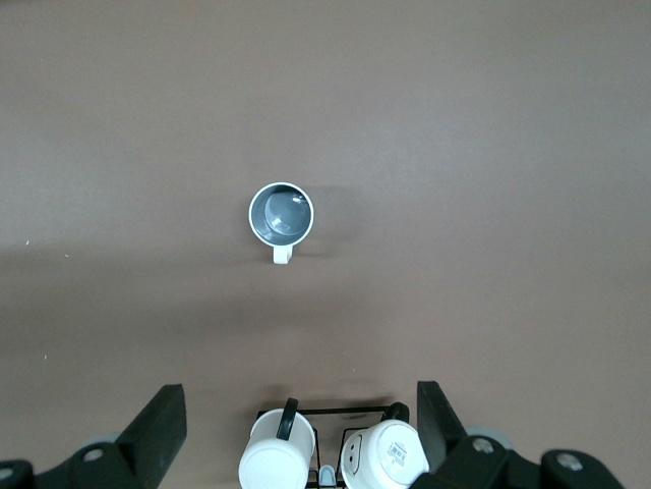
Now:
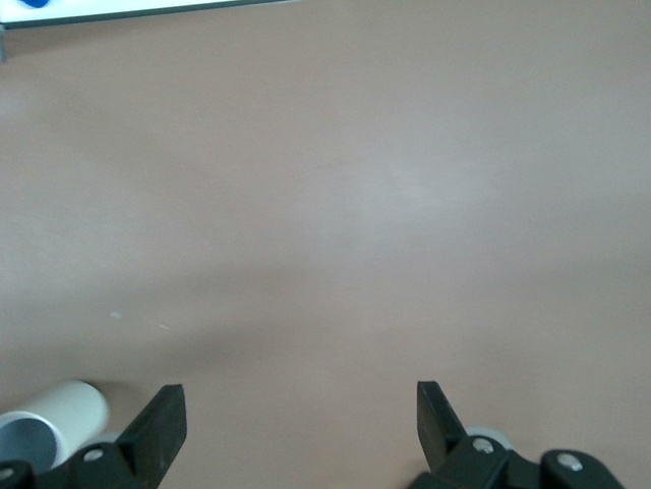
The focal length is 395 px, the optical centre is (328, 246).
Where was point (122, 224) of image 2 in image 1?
[33, 164]
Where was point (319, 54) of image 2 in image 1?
[203, 22]
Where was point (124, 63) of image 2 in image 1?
[33, 21]
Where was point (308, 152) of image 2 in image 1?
[190, 111]
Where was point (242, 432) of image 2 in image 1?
[128, 346]
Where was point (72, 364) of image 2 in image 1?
out of view
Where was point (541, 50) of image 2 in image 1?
[408, 27]
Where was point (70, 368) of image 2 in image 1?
out of view
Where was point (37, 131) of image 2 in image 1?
out of view
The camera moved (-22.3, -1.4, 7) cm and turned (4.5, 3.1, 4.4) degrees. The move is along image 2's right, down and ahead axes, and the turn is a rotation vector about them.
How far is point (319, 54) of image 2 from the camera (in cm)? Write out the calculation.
Match in image 1: (203, 22)
Lens distortion: small
Without the rotation = (203, 22) rotated by (-4.5, -3.1, -4.4) degrees = (169, 68)
Parallax in x = 169 - 319 = -150 px
Pixels from centre = 169 - 328 = -159 px
Depth = (focal length * move right - pixels from centre * move ahead) / parallax = (395 * (-22.3) - (-159) * 7) / (-150) = (-8808.5 - (-1113)) / (-150) = -7695.5 / (-150) = 51.3 cm
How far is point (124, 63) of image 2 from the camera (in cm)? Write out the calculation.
Match in image 1: (33, 21)
Lens distortion: small
Without the rotation = (33, 21) rotated by (-4.5, -3.1, -4.4) degrees = (-5, 75)
Parallax in x = -5 - 124 = -129 px
Pixels from centre = -5 - 328 = -333 px
Depth = (focal length * move right - pixels from centre * move ahead) / parallax = (395 * (-22.3) - (-333) * 7) / (-129) = (-8808.5 - (-2331)) / (-129) = -6477.5 / (-129) = 50.2 cm
